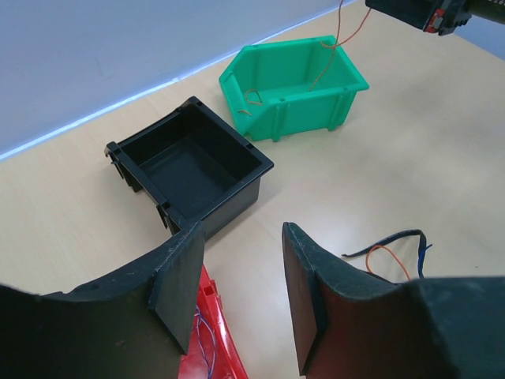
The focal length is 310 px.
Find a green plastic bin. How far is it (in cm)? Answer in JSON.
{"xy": [281, 70], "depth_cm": 47.9}
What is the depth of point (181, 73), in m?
0.518
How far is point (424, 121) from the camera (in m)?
0.489
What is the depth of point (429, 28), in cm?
29.6
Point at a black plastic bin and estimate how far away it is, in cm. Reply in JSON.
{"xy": [199, 170], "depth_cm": 41.2}
